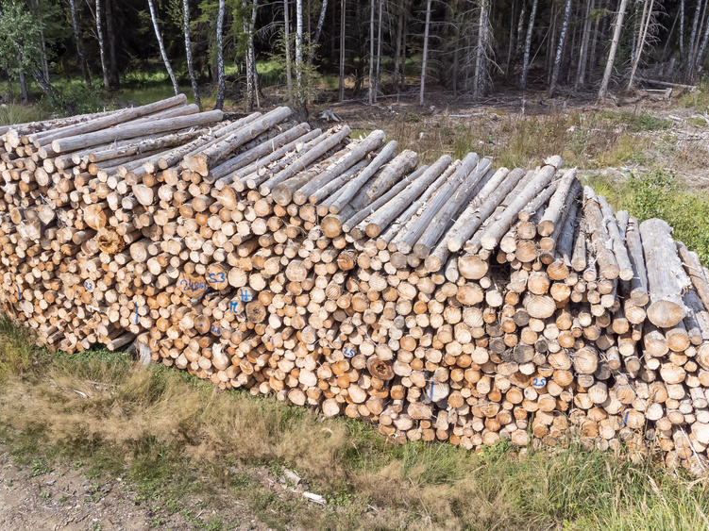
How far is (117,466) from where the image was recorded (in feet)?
14.2

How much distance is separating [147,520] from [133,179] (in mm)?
2930

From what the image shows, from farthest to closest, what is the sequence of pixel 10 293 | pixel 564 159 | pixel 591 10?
1. pixel 591 10
2. pixel 564 159
3. pixel 10 293

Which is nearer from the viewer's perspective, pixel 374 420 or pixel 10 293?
pixel 374 420

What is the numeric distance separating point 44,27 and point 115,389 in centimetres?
1385

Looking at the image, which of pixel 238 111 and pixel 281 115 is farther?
pixel 238 111

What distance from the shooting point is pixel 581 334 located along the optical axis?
4101 mm

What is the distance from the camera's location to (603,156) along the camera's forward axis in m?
11.4

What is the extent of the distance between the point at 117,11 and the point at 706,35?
25.6 metres

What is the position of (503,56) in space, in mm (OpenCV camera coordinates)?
(7816, -11014, 28309)

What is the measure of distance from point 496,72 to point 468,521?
2546cm

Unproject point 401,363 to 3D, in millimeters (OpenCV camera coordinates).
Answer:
(403, 846, 4605)

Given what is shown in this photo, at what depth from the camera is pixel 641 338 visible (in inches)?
162

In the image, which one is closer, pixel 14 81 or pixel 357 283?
pixel 357 283

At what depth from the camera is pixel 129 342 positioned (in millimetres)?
5945

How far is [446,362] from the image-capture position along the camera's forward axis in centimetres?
446

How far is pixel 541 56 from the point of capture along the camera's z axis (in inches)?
1237

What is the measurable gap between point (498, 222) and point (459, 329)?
0.93 m

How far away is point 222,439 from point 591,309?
126 inches

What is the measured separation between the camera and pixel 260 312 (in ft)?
16.3

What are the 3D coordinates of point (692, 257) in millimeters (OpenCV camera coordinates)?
(3314, -74, 5363)

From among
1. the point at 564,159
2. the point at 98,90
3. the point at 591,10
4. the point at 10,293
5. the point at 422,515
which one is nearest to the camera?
the point at 422,515

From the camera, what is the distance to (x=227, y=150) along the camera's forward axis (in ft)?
17.1
